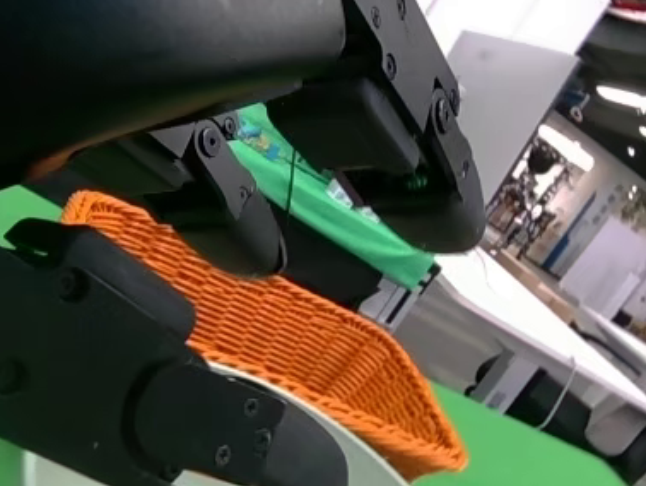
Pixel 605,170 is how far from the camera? 532.6 centimetres.
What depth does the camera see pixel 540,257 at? 542.0 centimetres.
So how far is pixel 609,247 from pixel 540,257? 60.5 centimetres.
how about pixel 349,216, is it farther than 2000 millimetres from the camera No.
